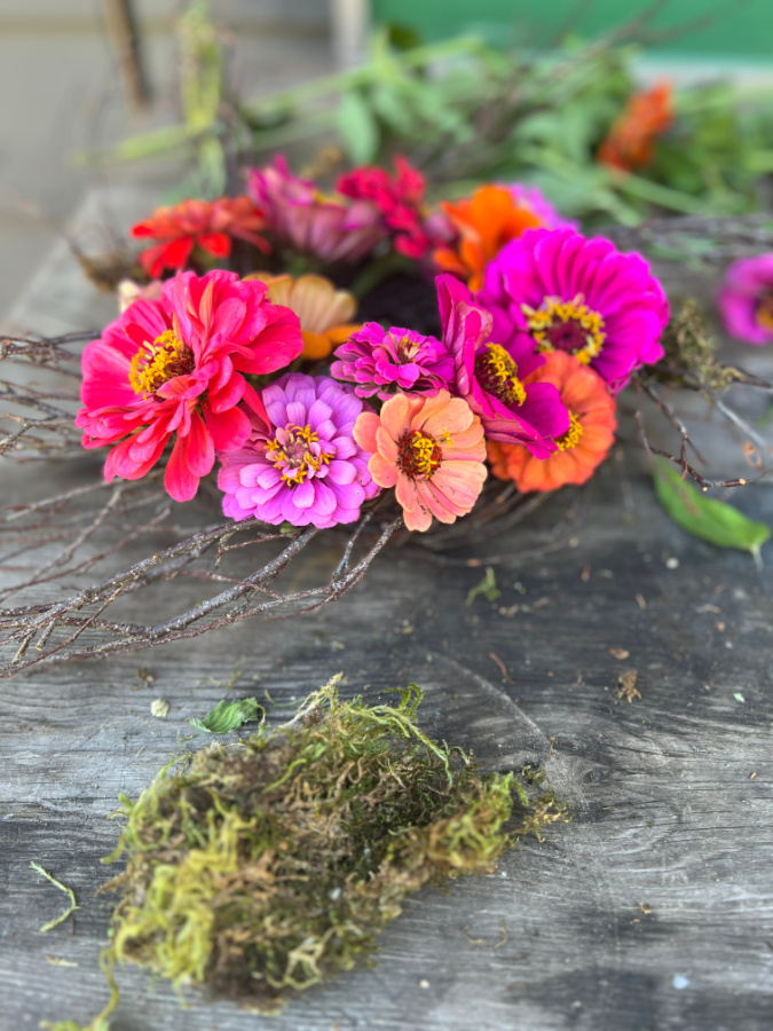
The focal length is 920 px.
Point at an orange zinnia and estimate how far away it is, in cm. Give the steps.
Position in the image: (576, 437)
Edge pixels: (525, 493), (597, 372)
Size in the image = sqrt((597 - 525)**2 + (493 - 372)**2) = 141 px
True size ~ 7.1 cm
Distance = focal length * true size / size in the image = 920 * 7.1 / 141 = 46.3 cm
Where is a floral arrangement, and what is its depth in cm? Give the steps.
Position in the image: (378, 377)
Edge pixels: (85, 377), (662, 331)
Size in the image = sqrt((662 - 85)**2 + (377 - 331)**2) = 579 px
True size ~ 27.7 cm
Distance = focal length * true size / size in the image = 920 * 27.7 / 579 = 44.0 cm
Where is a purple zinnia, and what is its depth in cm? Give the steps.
Position in the image: (576, 300)
Edge pixels: (489, 266), (659, 335)
Size in the image = sqrt((659 - 489)**2 + (335 - 266)**2) = 183 px
True size ~ 9.5 cm
Distance = focal length * true size / size in the image = 920 * 9.5 / 183 = 47.8 cm
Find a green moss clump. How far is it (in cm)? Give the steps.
Position in the image: (693, 354)
Edge pixels: (673, 316), (715, 392)
Size in the image = sqrt((715 - 673)**2 + (392 - 316)**2) = 87 px
True size ~ 4.7 cm
Distance = focal length * true size / size in the image = 920 * 4.7 / 87 = 49.7 cm
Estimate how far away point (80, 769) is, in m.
0.45
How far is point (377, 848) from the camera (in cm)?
39.9
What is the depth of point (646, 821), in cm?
43.6
